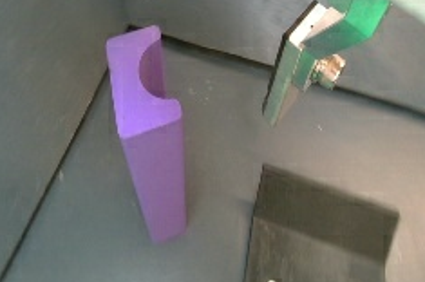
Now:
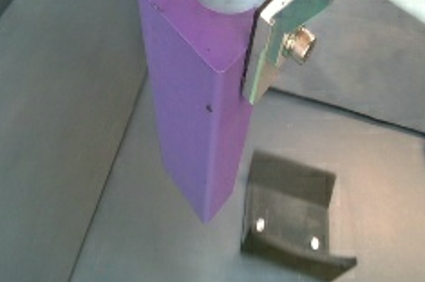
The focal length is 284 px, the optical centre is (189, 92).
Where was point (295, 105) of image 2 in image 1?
[329, 100]
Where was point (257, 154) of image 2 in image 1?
[269, 170]
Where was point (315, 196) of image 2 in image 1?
[364, 244]
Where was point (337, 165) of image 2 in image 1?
[395, 193]
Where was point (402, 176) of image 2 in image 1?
out of view
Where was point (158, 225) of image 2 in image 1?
[109, 274]
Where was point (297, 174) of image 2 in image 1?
[334, 207]
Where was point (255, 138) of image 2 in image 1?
[268, 145]
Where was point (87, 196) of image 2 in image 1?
[3, 223]
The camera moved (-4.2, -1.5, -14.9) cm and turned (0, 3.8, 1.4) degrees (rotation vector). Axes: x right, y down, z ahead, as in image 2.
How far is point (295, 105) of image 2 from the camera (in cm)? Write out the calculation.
Match in image 1: (329, 100)
Lens distortion: small
With the camera's turn undone = (329, 100) rotated by (0, -3.8, -1.4) degrees = (306, 97)
Disparity in x = 306 − 295 = 11 px
Pixels from centre = 306 − 189 = 117 px
Depth = (focal length × move right − pixels from centre × move ahead) ÷ disparity = (284 × (-4.2) − 117 × (-14.9)) ÷ 11 = (-1192.8 − (-1743.3)) ÷ 11 = 550.5 ÷ 11 = 50.0 cm
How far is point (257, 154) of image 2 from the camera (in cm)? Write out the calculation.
Match in image 1: (269, 170)
Lens distortion: small, but non-square pixels can throw off triangulation
Depth by eye ≈ 41.7 cm
